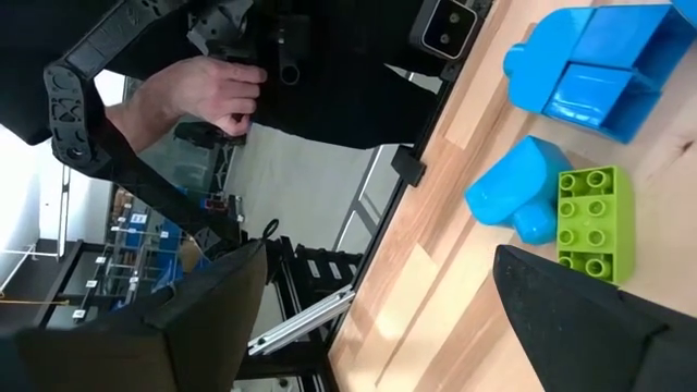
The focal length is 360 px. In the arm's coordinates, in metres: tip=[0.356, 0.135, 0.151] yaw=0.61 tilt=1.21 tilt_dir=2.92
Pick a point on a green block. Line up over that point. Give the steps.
Green block: pixel (596, 194)
Spot straight below the gripper: (643, 295)
Gap right in the picture ≈ 0.000 m
Gap up in the picture ≈ 0.055 m
Picture right, in the arm's axes = (cos(yaw), sin(yaw)) = (cos(0.61), sin(0.61)) = (0.820, 0.573)
Picture up, in the arm's axes = (-sin(yaw), cos(yaw)) = (-0.573, 0.820)
Move = gap right · picture right + gap up · picture up = 0.000 · (0.820, 0.573) + 0.055 · (-0.573, 0.820) = (-0.032, 0.045) m
Goal = tip + move = (0.356, 0.135) + (-0.032, 0.045) = (0.324, 0.180) m
Distance to move = √((-0.032)² + 0.045²) = 0.055 m
Lined up to begin with (within 0.02 m)? 0.055 ≥ 0.02, so no
